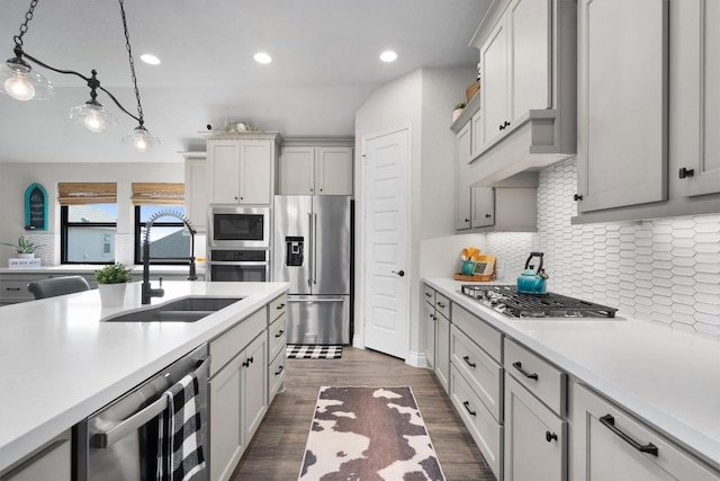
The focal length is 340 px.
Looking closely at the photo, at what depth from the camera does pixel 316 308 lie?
3.99 m

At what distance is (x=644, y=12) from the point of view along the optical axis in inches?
41.3

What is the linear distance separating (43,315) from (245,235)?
2690 millimetres

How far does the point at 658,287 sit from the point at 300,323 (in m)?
3.33

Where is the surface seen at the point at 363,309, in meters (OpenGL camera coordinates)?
(0.04, -0.77, -3.77)

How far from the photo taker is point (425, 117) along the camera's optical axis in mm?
3312

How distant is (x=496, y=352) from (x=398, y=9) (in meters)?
2.52

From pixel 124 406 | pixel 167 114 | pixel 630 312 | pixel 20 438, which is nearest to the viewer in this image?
pixel 20 438

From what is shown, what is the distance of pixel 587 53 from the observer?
133cm

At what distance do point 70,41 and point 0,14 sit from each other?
0.43 meters

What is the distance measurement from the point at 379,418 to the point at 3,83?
280 cm

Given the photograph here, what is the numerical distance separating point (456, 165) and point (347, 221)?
138cm

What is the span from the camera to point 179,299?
6.31ft

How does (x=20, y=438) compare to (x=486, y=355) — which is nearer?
(x=20, y=438)

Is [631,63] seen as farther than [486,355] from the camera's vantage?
No

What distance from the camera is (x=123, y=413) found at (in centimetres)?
80

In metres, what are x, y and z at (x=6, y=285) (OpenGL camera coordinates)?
(-4.86, -0.62, -4.62)

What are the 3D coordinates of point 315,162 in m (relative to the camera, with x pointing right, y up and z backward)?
(-0.58, 1.02, -4.42)

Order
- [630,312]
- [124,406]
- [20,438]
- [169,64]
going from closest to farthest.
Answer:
[20,438], [124,406], [630,312], [169,64]

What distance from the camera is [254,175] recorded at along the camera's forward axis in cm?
420

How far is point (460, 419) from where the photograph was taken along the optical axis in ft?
7.56

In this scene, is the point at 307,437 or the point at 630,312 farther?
the point at 307,437

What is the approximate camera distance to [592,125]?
131cm
